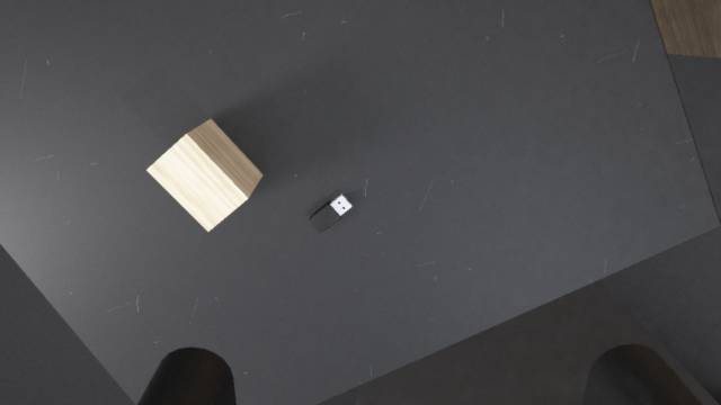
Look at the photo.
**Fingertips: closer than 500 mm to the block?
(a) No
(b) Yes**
(b) Yes

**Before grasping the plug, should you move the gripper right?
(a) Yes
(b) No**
(b) No

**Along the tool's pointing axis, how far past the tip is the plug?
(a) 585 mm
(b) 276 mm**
(b) 276 mm

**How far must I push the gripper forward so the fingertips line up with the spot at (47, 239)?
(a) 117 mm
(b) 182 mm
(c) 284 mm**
(c) 284 mm

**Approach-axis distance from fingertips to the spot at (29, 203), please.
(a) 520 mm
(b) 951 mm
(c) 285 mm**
(c) 285 mm

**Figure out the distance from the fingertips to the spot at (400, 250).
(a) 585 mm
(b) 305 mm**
(b) 305 mm

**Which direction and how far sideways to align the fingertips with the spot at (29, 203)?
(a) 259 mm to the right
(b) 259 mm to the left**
(b) 259 mm to the left

